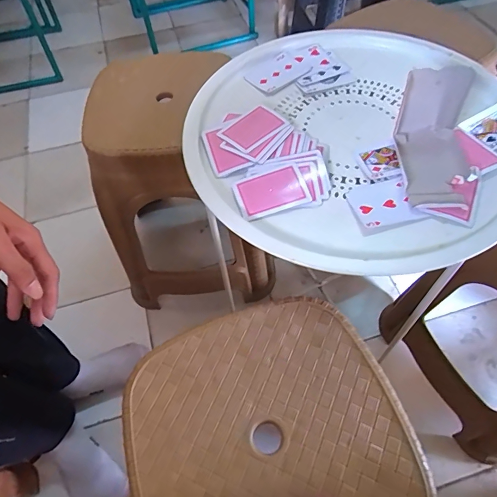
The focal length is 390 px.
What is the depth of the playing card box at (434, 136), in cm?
46.1
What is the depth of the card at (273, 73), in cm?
61.7
